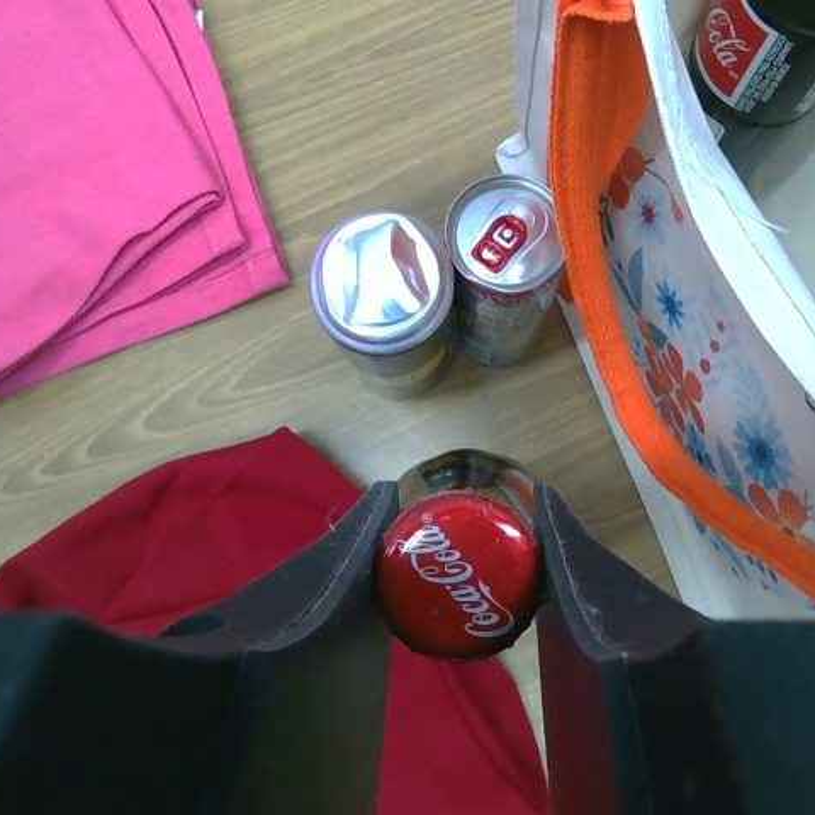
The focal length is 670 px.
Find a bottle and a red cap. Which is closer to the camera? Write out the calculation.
Bottle: at (766, 58), depth ≈ 26.0 cm
Red cap: at (460, 556), depth ≈ 10.2 cm
Compare the depths: 10.2 < 26.0
Closer to the camera: red cap
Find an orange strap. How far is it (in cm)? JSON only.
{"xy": [600, 72], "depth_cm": 19.1}
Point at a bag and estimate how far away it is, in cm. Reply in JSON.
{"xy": [788, 501], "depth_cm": 24.9}
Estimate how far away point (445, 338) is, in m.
0.298
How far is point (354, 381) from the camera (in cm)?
39.5
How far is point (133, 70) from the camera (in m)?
0.387
